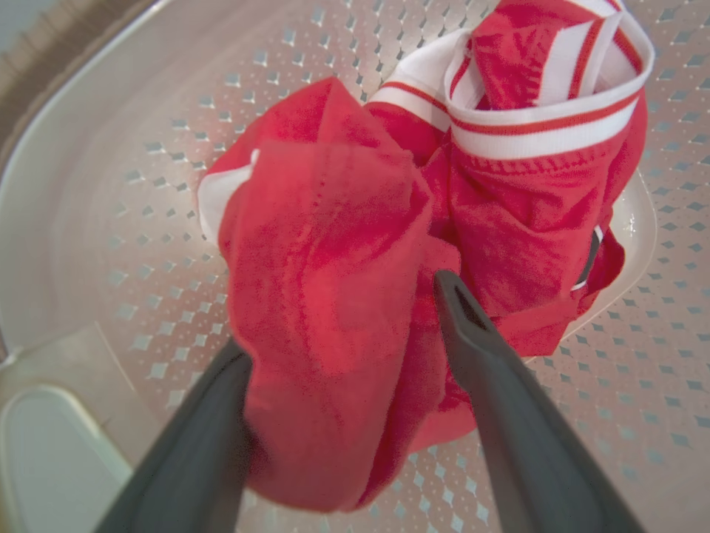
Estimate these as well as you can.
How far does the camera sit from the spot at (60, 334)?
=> The camera is 11.7 cm from the spot at (60, 334).
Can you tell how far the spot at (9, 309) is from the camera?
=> It's about 10.5 cm away.
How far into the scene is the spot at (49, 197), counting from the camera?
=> I'd estimate 11.1 cm.
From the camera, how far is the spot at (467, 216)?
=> It's 12.6 cm away.
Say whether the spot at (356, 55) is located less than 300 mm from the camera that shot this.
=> yes
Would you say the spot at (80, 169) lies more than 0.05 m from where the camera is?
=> yes
